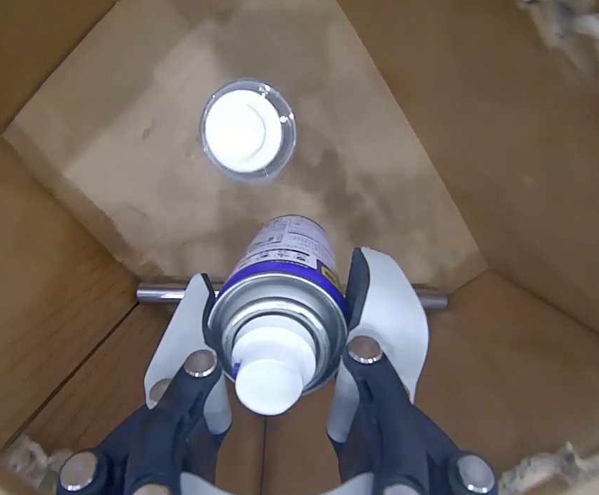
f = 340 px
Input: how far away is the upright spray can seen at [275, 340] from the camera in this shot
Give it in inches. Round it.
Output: 3 in
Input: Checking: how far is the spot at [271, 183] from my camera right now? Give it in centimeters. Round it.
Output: 23 cm
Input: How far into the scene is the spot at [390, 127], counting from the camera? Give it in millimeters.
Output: 220 mm
